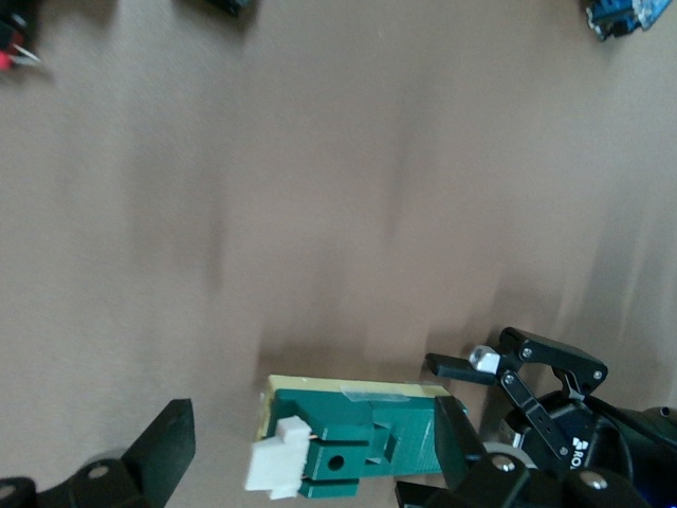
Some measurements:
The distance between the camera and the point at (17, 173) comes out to 17 cm.
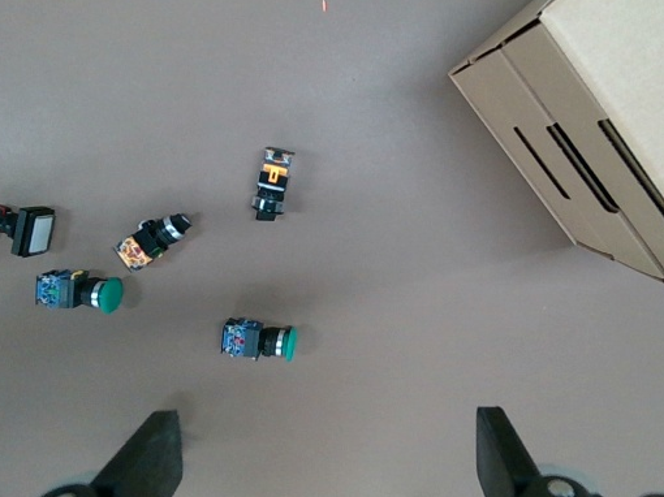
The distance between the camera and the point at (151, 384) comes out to 60 cm.
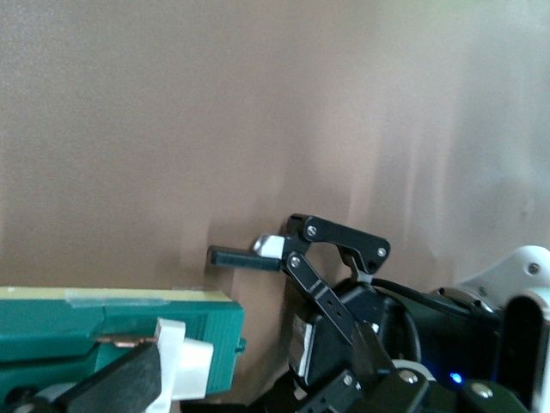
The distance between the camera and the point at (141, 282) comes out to 17 cm.
